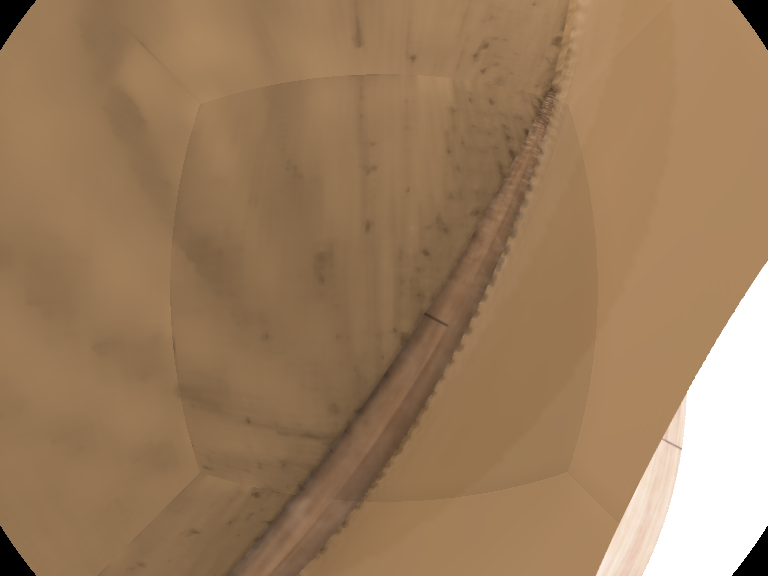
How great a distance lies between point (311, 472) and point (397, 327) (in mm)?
310

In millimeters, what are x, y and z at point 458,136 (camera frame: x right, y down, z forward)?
(81, -165, 257)

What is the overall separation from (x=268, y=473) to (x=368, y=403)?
0.918 feet

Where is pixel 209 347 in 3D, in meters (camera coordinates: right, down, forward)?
(-0.078, 0.026, 0.102)

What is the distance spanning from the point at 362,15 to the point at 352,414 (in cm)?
50.9

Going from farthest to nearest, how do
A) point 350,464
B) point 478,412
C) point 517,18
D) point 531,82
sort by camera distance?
1. point 531,82
2. point 350,464
3. point 517,18
4. point 478,412

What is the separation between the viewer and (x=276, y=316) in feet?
0.456

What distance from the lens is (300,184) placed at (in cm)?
11.0

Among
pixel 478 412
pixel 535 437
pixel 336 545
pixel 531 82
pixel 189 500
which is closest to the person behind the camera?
pixel 535 437

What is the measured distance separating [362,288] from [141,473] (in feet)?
0.681

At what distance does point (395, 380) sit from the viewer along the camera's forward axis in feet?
1.689

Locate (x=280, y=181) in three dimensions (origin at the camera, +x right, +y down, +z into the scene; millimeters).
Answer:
(-42, -43, 99)

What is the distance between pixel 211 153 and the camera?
6.6 centimetres

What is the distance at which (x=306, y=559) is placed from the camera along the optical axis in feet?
0.988

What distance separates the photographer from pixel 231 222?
0.287 ft

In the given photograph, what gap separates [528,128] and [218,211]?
1616 mm

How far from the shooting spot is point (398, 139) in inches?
6.31

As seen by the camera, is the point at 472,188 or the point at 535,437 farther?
the point at 472,188

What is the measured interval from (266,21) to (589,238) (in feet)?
0.351

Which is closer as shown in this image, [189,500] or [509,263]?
[189,500]

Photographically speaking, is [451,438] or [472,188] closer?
[451,438]

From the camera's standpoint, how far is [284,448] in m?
0.235

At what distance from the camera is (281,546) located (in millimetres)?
312
